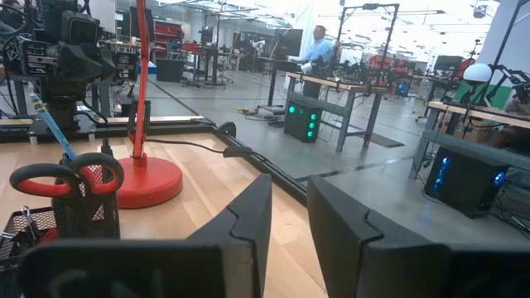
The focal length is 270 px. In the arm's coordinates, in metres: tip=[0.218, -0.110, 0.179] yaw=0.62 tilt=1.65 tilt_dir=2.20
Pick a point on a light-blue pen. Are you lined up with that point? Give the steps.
Light-blue pen: pixel (46, 118)
Going straight down, the gripper lands: below the picture
Error right in the picture ≈ -0.239 m
Error up in the picture ≈ 0.177 m
Picture right, in the arm's axes = (cos(yaw), sin(yaw)) = (cos(0.62), sin(0.62)) = (0.814, 0.581)
Picture up, in the arm's axes = (-sin(yaw), cos(yaw)) = (-0.581, 0.814)
Move = error right * picture right + error up * picture up = -0.239 * (0.814, 0.581) + 0.177 * (-0.581, 0.814) = (-0.297, 0.005) m
Goal = tip + move = (0.218, -0.110) + (-0.297, 0.005) = (-0.079, -0.105) m
Distance to move = sqrt((-0.297)^2 + 0.005^2) = 0.297 m
Lined up (within 0.02 m)? 0.297 >= 0.02, so no
